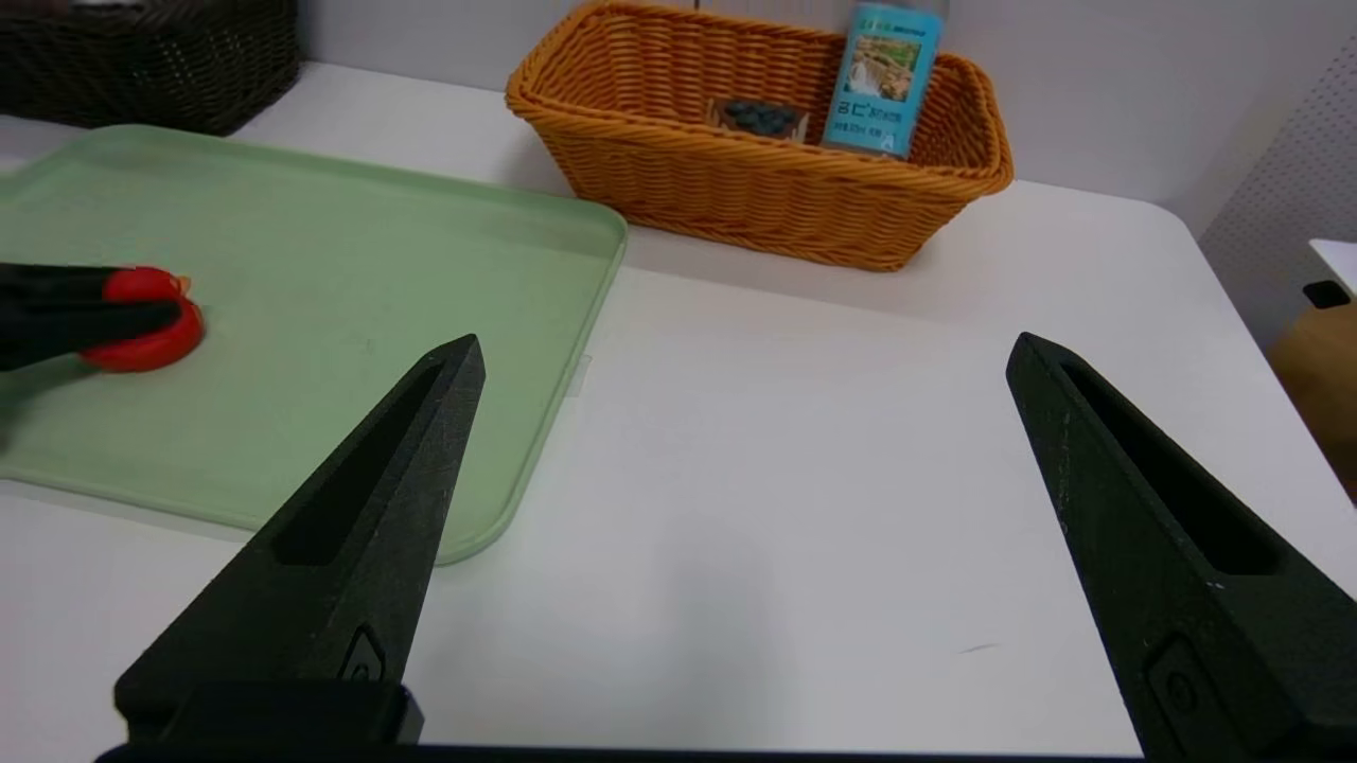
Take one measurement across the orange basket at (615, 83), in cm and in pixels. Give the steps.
Actual size ≈ 28.3 cm
Edges: (506, 87), (1011, 182)
Size in pixels = √((1011 − 506)² + (182 − 87)²) = 514 px
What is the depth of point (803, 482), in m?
0.32
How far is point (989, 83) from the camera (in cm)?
45.7
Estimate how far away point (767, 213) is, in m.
0.42
